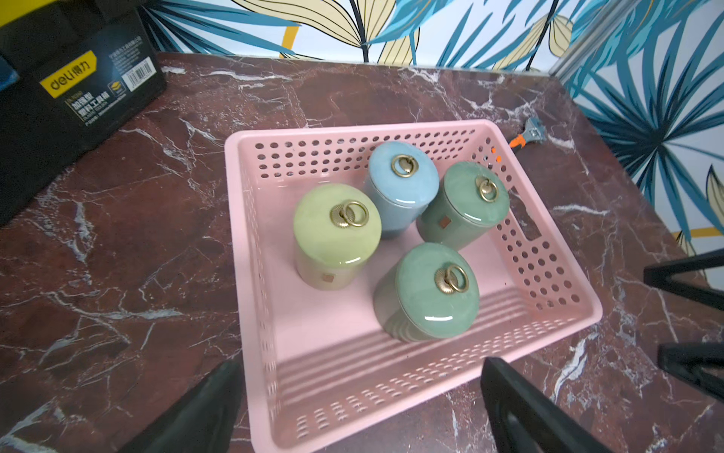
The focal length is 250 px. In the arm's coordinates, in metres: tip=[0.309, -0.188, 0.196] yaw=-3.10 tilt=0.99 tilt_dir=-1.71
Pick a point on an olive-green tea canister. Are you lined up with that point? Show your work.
Olive-green tea canister: pixel (338, 225)
Going straight down, the gripper lands at: (313, 370)
Gap right in the picture ≈ 0.002 m
Gap up in the picture ≈ 0.102 m
Picture right, in the arm's axes = (cos(yaw), sin(yaw)) = (cos(-3.10), sin(-3.10)) = (-0.999, -0.042)
Picture up, in the arm's axes = (-sin(yaw), cos(yaw)) = (0.042, -0.999)
Move = gap right × picture right + gap up × picture up = 0.002 × (-0.999, -0.042) + 0.102 × (0.042, -0.999) = (0.002, -0.102) m
Target = tip + move = (0.309, -0.188) + (0.002, -0.102) = (0.311, -0.290) m
Distance to move = √(0.002² + (-0.102)²) = 0.102 m
Lined up (within 0.02 m)? 0.102 ≥ 0.02, so no
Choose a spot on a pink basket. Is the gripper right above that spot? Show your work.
Pink basket: pixel (333, 376)
Going straight down, the gripper lands at: (313, 370)
Gap right in the picture ≈ 0.020 m
Gap up in the picture ≈ -0.005 m
Picture right, in the arm's axes = (cos(yaw), sin(yaw)) = (cos(-3.10), sin(-3.10)) = (-0.999, -0.042)
Picture up, in the arm's axes = (-sin(yaw), cos(yaw)) = (0.042, -0.999)
Move = gap right × picture right + gap up × picture up = 0.020 × (-0.999, -0.042) + (-0.005) × (0.042, -0.999) = (-0.020, 0.004) m
Target = tip + move = (0.309, -0.188) + (-0.020, 0.004) = (0.289, -0.184) m
Distance to move = √((-0.020)² + 0.004²) = 0.02040 m
Lined up (within 0.02 m)? 0.02040 ≥ 0.02, so no
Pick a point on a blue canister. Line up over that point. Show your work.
Blue canister: pixel (403, 180)
Going straight down, the gripper lands at: (313, 370)
Gap right in the picture ≈ 0.068 m
Gap up in the picture ≈ 0.157 m
Picture right, in the arm's axes = (cos(yaw), sin(yaw)) = (cos(-3.10), sin(-3.10)) = (-0.999, -0.042)
Picture up, in the arm's axes = (-sin(yaw), cos(yaw)) = (0.042, -0.999)
Move = gap right × picture right + gap up × picture up = 0.068 × (-0.999, -0.042) + 0.157 × (0.042, -0.999) = (-0.061, -0.160) m
Target = tip + move = (0.309, -0.188) + (-0.061, -0.160) = (0.248, -0.348) m
Distance to move = √((-0.061)² + (-0.160)²) = 0.171 m
Already lined up (within 0.02 m)? 0.171 ≥ 0.02, so no
